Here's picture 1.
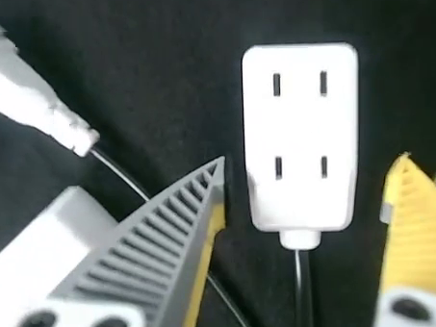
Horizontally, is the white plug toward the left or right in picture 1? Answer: Left
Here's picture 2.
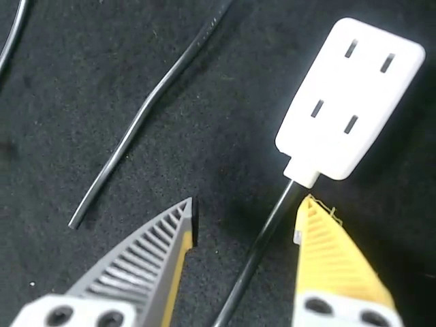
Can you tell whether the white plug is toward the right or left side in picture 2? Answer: Right
